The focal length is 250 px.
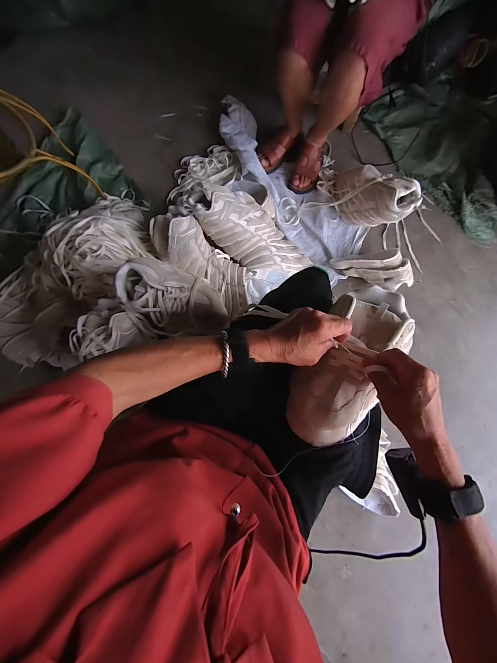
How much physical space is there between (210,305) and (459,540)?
0.59 meters

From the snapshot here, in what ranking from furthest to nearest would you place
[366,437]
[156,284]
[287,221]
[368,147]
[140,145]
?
1. [140,145]
2. [368,147]
3. [287,221]
4. [156,284]
5. [366,437]

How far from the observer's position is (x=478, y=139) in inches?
48.27

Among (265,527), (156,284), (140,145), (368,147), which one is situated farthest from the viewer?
(140,145)

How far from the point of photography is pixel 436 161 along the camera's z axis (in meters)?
1.19

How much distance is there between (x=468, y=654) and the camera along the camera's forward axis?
21.7cm

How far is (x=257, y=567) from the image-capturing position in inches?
9.00

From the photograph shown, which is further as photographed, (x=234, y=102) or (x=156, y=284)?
(x=234, y=102)

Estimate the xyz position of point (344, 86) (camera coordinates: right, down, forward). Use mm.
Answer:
(271, -694, 699)

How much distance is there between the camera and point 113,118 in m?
1.33

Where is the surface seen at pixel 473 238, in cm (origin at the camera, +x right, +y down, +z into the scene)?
(102.1, -41.9, 111.7)

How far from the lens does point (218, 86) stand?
4.645 feet

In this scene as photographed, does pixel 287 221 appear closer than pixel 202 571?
No

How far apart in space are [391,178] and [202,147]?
1124 mm

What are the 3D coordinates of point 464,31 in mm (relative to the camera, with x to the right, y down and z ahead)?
(1014, -1408, 1158)

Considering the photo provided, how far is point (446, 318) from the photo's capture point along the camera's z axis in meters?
1.05

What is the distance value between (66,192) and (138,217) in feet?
4.08

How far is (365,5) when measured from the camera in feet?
2.01

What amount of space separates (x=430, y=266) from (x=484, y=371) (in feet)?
1.58

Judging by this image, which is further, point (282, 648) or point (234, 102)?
point (234, 102)

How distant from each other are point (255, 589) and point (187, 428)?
19.4 cm

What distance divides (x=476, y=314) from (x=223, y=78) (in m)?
1.81

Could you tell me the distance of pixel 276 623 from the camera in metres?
0.20
